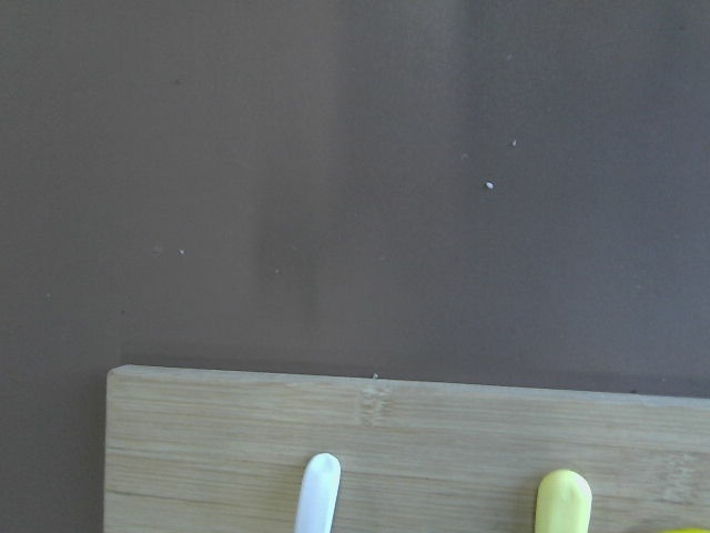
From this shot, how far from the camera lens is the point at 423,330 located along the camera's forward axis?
10.19 inches

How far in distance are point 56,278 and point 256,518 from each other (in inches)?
6.97

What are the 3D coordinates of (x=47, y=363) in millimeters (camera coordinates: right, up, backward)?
(-180, -57, -298)

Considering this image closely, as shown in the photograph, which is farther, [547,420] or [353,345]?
[353,345]

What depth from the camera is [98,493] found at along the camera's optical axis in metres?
0.29

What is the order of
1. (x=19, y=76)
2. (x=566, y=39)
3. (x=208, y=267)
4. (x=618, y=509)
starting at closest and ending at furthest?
(x=618, y=509), (x=566, y=39), (x=208, y=267), (x=19, y=76)

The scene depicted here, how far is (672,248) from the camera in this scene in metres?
0.24

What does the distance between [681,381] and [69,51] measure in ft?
1.21

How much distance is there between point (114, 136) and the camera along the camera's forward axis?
29.1 centimetres

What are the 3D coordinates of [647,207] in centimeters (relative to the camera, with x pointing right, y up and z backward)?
(13.7, 2.7, -24.1)

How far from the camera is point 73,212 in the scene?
0.30 metres

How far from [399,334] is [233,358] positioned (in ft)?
0.30

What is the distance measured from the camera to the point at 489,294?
253 millimetres

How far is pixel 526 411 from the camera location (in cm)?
23.3

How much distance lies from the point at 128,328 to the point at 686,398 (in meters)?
0.29

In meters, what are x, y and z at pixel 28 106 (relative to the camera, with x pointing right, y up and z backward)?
(-0.194, 0.094, -0.302)

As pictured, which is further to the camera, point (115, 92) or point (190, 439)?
point (115, 92)

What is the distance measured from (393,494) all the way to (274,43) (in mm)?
238

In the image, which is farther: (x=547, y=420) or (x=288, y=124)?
(x=288, y=124)

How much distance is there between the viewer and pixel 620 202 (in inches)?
9.55

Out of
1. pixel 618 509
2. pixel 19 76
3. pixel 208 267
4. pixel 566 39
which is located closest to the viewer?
pixel 618 509

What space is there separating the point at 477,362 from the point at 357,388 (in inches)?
2.38

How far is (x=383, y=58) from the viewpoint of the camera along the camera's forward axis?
26.4 centimetres
